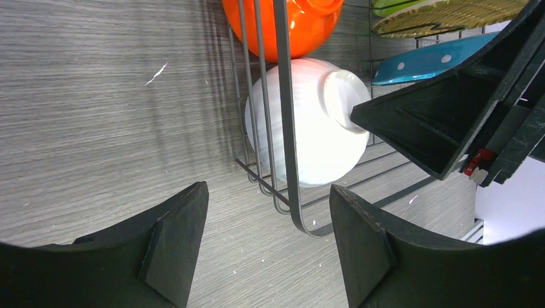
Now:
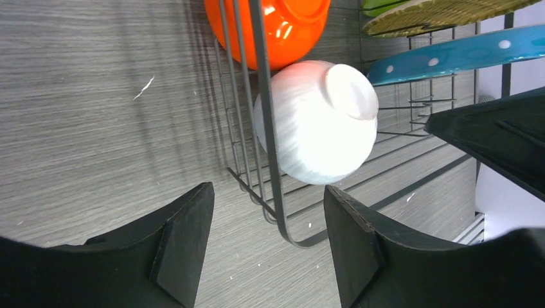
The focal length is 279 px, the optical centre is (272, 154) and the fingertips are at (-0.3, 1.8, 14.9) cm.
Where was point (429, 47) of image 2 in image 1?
[440, 45]
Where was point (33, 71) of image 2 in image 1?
[47, 50]
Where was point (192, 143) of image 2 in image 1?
[201, 132]
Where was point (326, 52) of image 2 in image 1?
[335, 49]
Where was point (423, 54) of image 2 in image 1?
[435, 52]
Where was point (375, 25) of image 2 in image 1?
[385, 25]
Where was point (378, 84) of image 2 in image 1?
[386, 83]
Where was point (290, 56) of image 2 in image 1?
[305, 46]
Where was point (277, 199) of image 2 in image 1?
[293, 189]
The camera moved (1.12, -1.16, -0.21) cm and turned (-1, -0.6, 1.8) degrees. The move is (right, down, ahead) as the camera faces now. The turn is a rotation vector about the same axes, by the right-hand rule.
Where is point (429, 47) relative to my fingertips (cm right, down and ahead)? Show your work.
Same point in image 1: (440, 45)
Lens distortion: small
Corrected for the turn = (440, 45) rotated by (1, 0.6, -1.8) degrees = (442, 33)
Disparity in y = 33 - 47 = -14 px
Pixels from centre = 33 - 154 = -121 px
Depth = (focal length * move down - pixels from centre * move ahead) / disparity = (279 * (-1.16) - (-121) * (-0.21)) / (-14) = (-323.64 - 25.41) / (-14) = -349.05 / (-14) = 24.9 cm
Right of the camera ≈ 14.2 cm
Down from the camera ≈ -9.7 cm
Offset = (right, down, depth) - fingertips = (14.2, -9.7, 24.9) - (-0.3, 1.8, 14.9) = (14.5, -11.5, 10.0) cm
Between the fingers? no
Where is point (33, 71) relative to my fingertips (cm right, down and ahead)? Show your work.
Same point in image 1: (47, 50)
Lens distortion: small
Corrected for the turn = (47, 50) rotated by (1, 0.6, -1.8) degrees = (47, 52)
Disparity in y = 52 - 71 = -19 px
Pixels from centre = 52 - 154 = -102 px
Depth = (focal length * move down - pixels from centre * move ahead) / disparity = (279 * (-1.16) - (-102) * (-0.21)) / (-19) = (-323.64 - 21.42) / (-19) = -345.06 / (-19) = 18.2 cm
Right of the camera ≈ -15.8 cm
Down from the camera ≈ -5.5 cm
Offset = (right, down, depth) - fingertips = (-15.8, -5.5, 18.2) - (-0.3, 1.8, 14.9) = (-15.5, -7.3, 3.3) cm
Between the fingers? no
